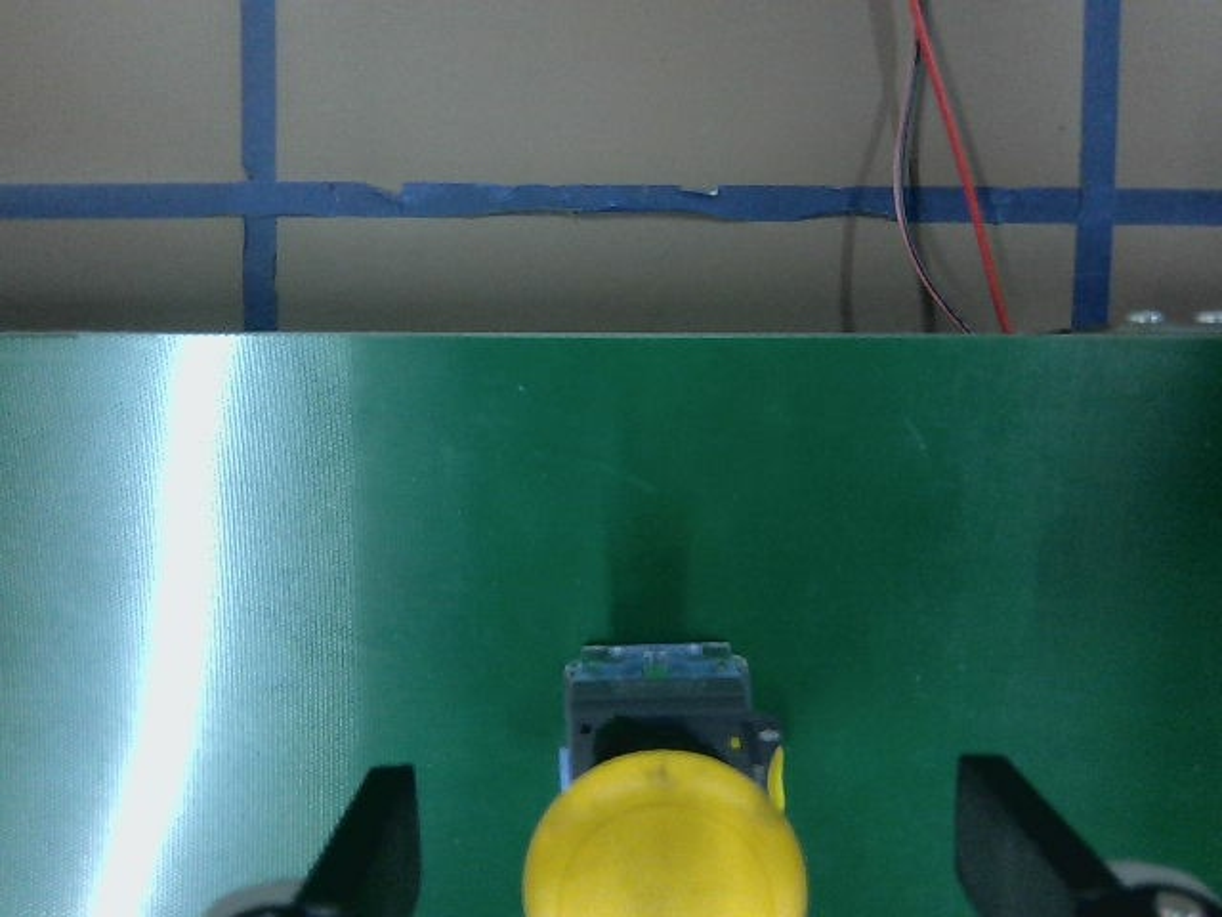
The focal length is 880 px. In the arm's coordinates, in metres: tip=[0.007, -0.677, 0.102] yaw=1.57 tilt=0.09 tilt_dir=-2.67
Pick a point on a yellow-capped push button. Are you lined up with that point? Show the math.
Yellow-capped push button: pixel (667, 837)
Where the gripper would land: (682, 784)
Error right in the picture ≈ -0.003 m
Error up in the picture ≈ 0.001 m
Picture right, in the arm's axes = (cos(yaw), sin(yaw)) = (cos(1.57), sin(1.57)) = (0.001, 1.000)
Picture up, in the arm's axes = (-sin(yaw), cos(yaw)) = (-1.000, 0.001)
Move = error right * picture right + error up * picture up = -0.003 * (0.001, 1.000) + 0.001 * (-1.000, 0.001) = (-0.001, -0.003) m
Goal = tip + move = (0.007, -0.677) + (-0.001, -0.003) = (0.006, -0.680) m
Length of the move = sqrt((-0.001)^2 + (-0.003)^2) = 0.003 m
Lined up (within 0.02 m)? 0.003 < 0.02, so yes
